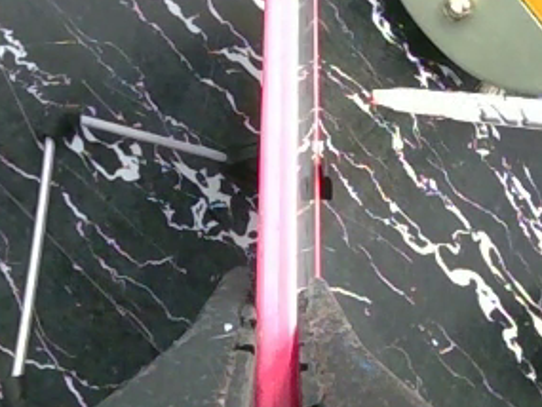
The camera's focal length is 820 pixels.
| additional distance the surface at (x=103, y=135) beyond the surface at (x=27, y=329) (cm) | 6.8 |
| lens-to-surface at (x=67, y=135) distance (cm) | 41.3 |
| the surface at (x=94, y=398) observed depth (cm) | 36.8 |
